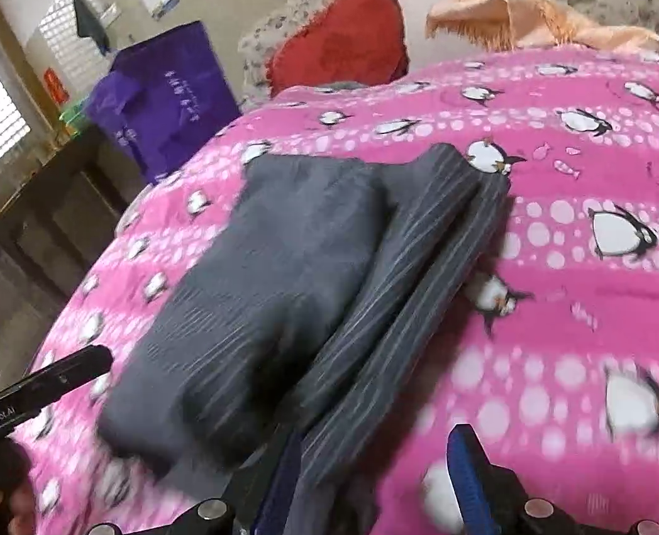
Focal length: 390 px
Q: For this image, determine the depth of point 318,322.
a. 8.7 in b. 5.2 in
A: a
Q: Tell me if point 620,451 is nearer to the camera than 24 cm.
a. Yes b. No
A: a
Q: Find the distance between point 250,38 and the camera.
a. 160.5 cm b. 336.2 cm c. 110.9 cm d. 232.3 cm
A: c
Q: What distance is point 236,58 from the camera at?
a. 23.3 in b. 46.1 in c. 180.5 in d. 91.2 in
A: b
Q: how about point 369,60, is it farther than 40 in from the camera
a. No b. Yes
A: a
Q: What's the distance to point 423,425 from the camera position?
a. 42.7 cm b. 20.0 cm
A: b
